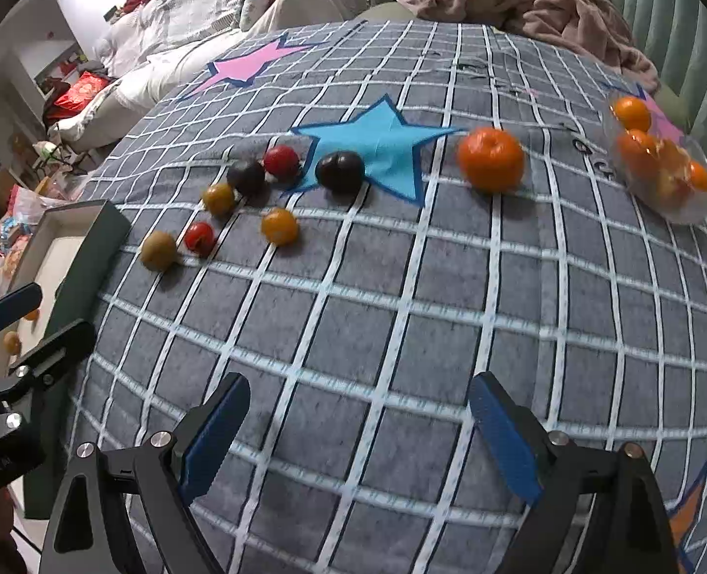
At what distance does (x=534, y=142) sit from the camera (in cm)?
17.1

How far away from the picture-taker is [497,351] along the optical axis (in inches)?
4.67

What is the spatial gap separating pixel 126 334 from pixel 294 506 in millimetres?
149

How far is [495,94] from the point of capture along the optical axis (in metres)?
0.204

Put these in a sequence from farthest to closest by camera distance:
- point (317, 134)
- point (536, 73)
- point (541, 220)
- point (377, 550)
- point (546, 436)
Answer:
1. point (536, 73)
2. point (317, 134)
3. point (541, 220)
4. point (377, 550)
5. point (546, 436)

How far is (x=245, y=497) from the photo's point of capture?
0.346ft

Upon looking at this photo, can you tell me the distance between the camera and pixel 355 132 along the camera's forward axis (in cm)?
19.7

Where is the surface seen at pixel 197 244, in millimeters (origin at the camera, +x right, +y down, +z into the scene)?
(-93, -26, 161)

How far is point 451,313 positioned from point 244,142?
0.201 meters

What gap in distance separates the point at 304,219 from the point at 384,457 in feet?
0.424

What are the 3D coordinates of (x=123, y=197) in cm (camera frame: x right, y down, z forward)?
(-23.2, -9.2, 22.8)

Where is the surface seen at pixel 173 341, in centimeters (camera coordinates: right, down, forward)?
(-10.3, 3.0, 14.7)

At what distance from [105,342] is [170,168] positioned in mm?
159

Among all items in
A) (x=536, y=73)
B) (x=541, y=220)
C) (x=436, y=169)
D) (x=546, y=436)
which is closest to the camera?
(x=546, y=436)

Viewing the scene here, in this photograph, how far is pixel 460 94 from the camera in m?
0.208

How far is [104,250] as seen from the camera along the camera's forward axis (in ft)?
0.599

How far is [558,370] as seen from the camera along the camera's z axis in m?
0.109

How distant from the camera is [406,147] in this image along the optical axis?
0.174m

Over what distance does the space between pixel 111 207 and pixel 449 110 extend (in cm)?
28.5

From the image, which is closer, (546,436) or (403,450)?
(546,436)

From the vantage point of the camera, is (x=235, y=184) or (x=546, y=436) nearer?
(x=546, y=436)

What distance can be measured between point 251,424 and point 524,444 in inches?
4.37

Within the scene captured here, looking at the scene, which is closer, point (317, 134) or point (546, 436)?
point (546, 436)
